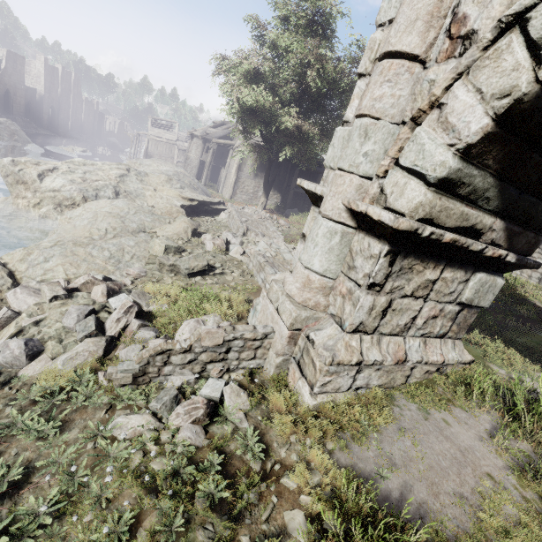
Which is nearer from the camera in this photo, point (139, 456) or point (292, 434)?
point (139, 456)

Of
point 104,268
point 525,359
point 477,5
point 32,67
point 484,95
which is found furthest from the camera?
point 32,67

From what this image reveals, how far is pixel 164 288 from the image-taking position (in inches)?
244

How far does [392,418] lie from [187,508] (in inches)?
99.3

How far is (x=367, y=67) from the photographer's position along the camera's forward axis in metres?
3.86

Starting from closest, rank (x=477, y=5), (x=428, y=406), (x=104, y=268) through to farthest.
(x=477, y=5) < (x=428, y=406) < (x=104, y=268)

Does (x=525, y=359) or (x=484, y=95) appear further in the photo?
(x=525, y=359)

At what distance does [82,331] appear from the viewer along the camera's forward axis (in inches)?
185

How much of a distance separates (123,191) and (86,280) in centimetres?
1015

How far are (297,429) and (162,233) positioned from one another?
8302mm

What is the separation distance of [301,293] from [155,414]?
2362 millimetres

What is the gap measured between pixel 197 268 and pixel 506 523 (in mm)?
6494

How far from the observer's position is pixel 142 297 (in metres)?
5.73

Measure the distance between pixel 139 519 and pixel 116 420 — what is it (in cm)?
110

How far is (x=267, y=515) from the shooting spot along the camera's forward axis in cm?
255

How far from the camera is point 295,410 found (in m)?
3.58

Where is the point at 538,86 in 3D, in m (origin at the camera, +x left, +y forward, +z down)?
(-2.03, 2.11, -1.40)

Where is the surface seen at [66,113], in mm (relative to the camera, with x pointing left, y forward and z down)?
(45899, 64140, -35462)

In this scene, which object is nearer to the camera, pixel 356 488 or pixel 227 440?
pixel 356 488

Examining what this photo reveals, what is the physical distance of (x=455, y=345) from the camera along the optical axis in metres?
4.59

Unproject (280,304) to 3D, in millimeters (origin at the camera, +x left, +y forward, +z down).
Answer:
(-140, 4155, 486)

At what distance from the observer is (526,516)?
2689 mm

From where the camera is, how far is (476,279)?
397 cm
